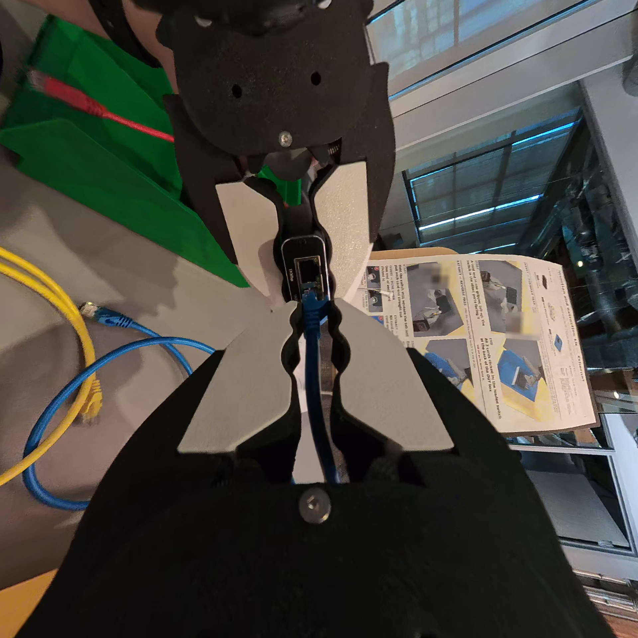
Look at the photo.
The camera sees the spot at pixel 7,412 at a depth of 197 millimeters.
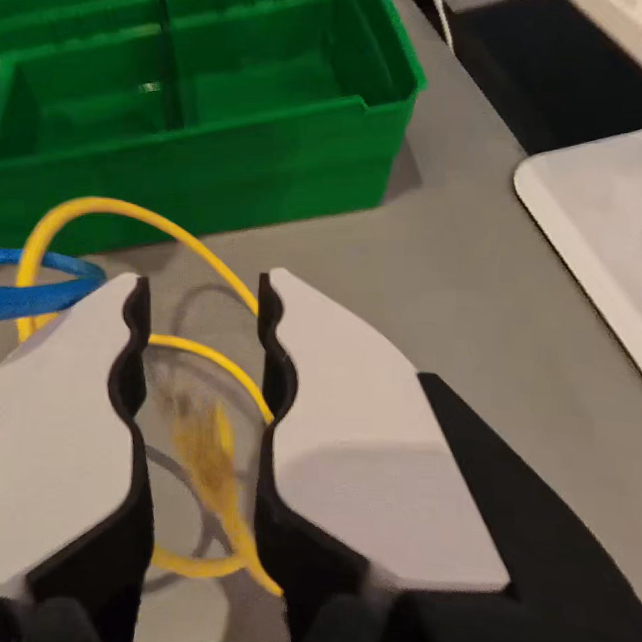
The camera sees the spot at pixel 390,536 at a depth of 72 millimeters.
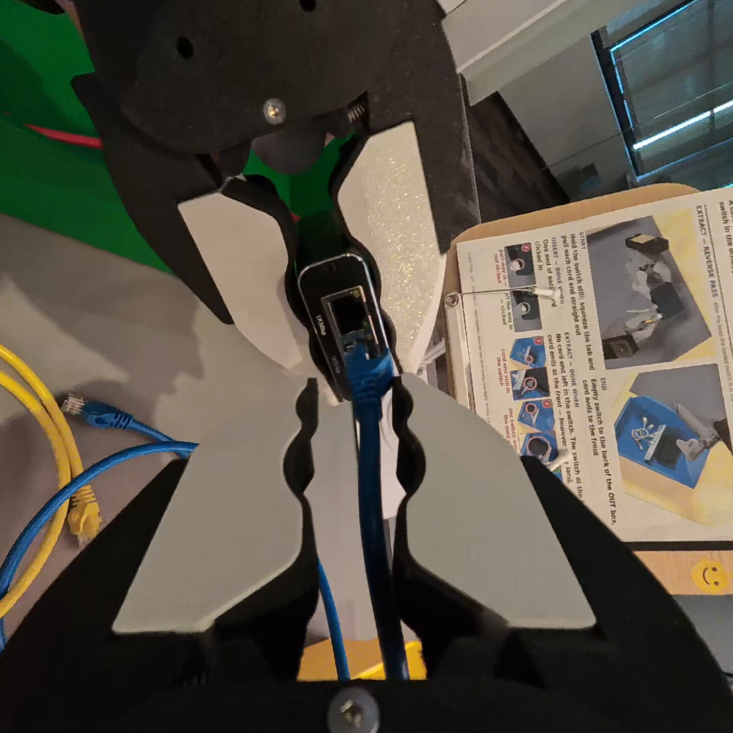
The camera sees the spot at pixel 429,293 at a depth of 155 millimeters.
